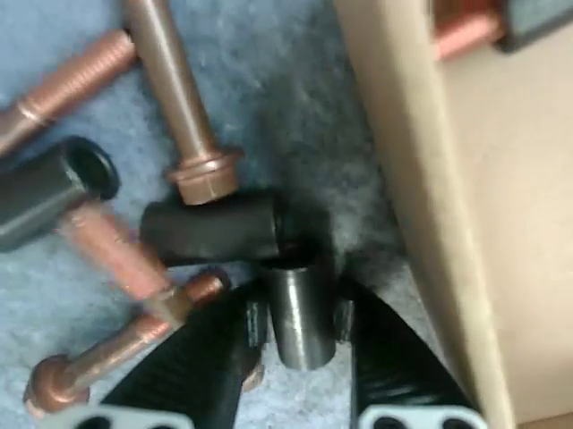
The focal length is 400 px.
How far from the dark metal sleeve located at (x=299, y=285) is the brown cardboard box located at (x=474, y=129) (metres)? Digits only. 0.06
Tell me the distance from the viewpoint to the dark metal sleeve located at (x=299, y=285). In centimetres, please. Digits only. 10
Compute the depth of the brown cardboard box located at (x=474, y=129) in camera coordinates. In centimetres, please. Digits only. 10
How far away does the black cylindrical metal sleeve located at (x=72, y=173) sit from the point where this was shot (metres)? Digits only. 0.09
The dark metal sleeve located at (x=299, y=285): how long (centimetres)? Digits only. 3
